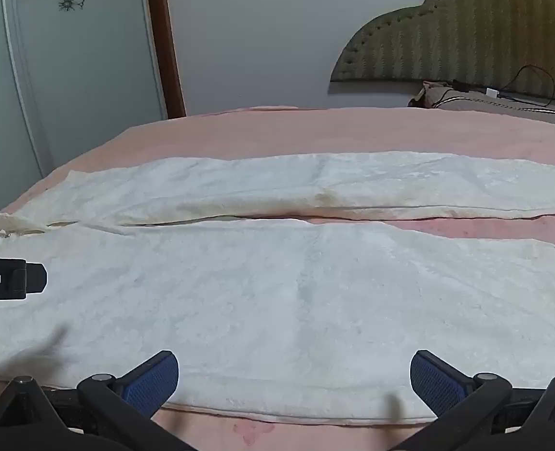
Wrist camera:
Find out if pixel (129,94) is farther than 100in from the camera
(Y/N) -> N.
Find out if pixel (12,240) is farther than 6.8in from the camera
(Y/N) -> Y.
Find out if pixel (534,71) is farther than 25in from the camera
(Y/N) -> Y.
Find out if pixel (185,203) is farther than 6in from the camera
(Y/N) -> Y.
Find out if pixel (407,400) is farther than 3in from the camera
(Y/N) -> Y.
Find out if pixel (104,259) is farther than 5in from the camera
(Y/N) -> Y.
